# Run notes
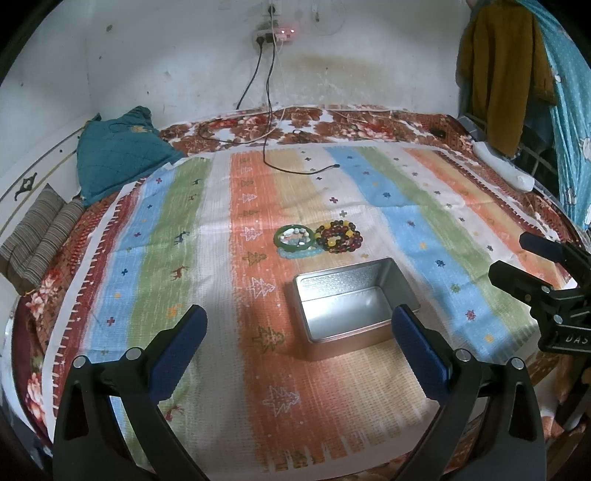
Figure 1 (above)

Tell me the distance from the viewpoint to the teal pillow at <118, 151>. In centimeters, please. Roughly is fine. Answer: roughly 58 centimeters
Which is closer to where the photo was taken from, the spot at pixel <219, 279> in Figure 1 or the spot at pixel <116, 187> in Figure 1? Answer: the spot at pixel <219, 279> in Figure 1
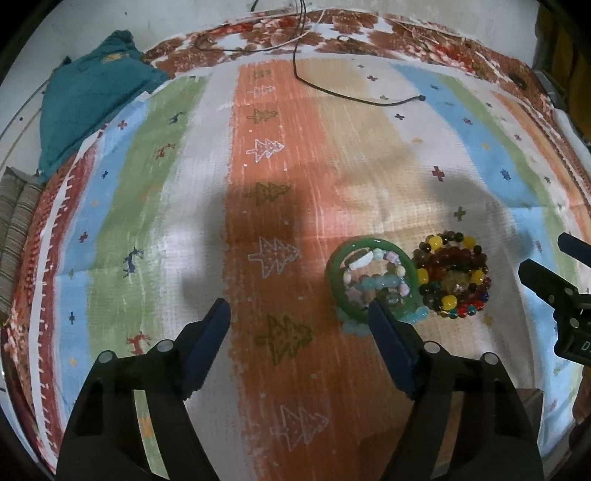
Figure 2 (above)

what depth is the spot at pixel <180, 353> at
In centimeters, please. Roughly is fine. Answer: roughly 7 centimeters
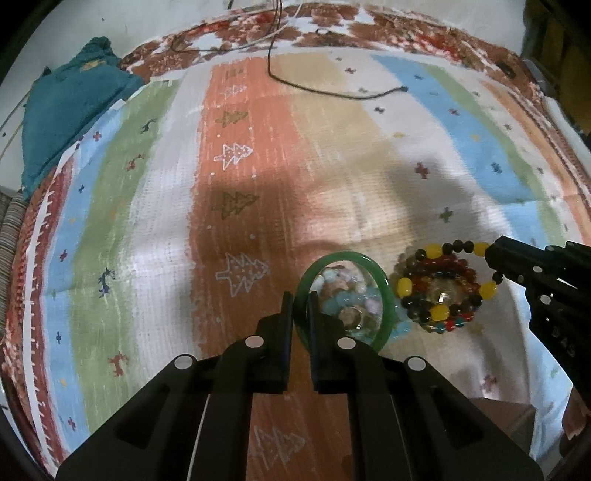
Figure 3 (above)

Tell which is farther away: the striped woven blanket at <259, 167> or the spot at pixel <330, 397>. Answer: the striped woven blanket at <259, 167>
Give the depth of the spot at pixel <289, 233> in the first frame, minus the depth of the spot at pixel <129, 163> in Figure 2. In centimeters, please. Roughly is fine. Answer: 18 centimeters
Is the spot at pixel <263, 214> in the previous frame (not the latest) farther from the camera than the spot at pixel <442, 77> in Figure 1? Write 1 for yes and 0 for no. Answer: 0
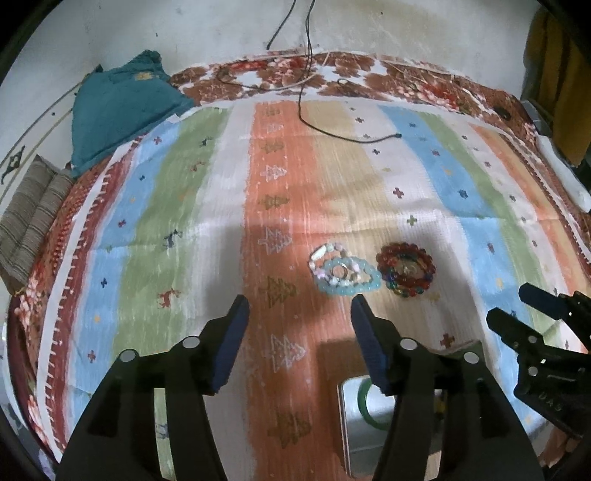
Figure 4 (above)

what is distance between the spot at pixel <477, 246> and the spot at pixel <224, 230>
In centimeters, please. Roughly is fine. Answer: roughly 37 centimeters
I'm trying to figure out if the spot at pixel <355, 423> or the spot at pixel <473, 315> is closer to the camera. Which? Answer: the spot at pixel <355, 423>
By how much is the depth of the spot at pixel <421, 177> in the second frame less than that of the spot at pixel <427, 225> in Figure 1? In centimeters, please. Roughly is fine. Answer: 24 centimeters
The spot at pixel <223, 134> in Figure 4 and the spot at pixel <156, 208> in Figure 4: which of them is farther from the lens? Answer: the spot at pixel <223, 134> in Figure 4
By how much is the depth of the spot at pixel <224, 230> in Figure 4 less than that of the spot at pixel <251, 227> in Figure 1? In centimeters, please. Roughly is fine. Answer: 15 centimeters
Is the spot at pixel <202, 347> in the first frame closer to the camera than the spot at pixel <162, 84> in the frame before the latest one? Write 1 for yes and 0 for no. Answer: 1
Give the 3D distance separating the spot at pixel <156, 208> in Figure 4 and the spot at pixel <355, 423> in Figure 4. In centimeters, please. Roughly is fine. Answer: roughly 40 centimeters
